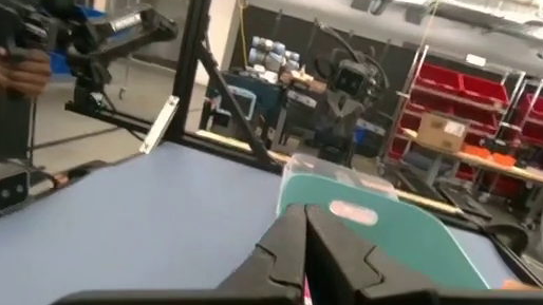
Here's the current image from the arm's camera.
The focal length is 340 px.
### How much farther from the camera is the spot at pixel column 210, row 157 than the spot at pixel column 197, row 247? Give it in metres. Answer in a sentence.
In this image, the spot at pixel column 210, row 157 is behind the spot at pixel column 197, row 247 by roughly 0.32 m.

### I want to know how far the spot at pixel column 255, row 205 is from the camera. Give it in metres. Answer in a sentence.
The picture puts the spot at pixel column 255, row 205 at a depth of 0.58 m.

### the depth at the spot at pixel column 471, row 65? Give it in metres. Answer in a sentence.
The range from the camera to the spot at pixel column 471, row 65 is 4.34 m.

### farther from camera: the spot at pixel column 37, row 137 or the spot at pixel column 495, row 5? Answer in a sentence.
Between the spot at pixel column 37, row 137 and the spot at pixel column 495, row 5, the greater distance from the camera belongs to the spot at pixel column 495, row 5.

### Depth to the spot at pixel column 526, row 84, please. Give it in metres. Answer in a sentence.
From the viewpoint of this photo, the spot at pixel column 526, row 84 is 3.91 m away.

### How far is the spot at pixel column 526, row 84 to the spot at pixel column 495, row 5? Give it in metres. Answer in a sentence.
The distance of the spot at pixel column 526, row 84 from the spot at pixel column 495, row 5 is about 1.06 m.

